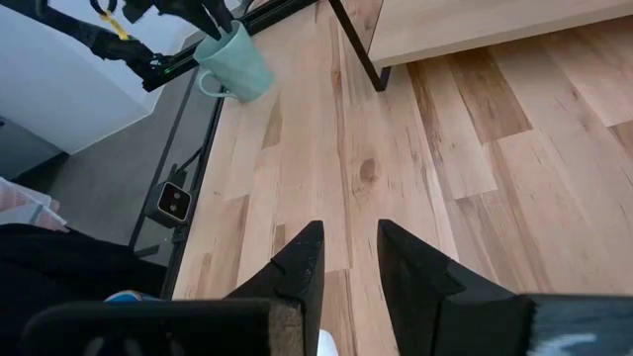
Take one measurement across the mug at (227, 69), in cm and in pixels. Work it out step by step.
True size ≈ 10.8 cm
Edges: (198, 87), (258, 51)
Size in pixels = √((258 - 198)² + (87 - 51)²) = 70 px
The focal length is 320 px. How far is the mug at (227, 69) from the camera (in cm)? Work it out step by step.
Depth = focal length · true size / size in pixels = 320 · 10.8 / 70 = 49.4 cm
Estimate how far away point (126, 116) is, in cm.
304.8
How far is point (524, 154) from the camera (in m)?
0.27
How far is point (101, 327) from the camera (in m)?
0.04
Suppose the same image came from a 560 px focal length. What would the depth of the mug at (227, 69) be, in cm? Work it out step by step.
Depth = focal length · true size / size in pixels = 560 · 10.8 / 70 = 86.4 cm
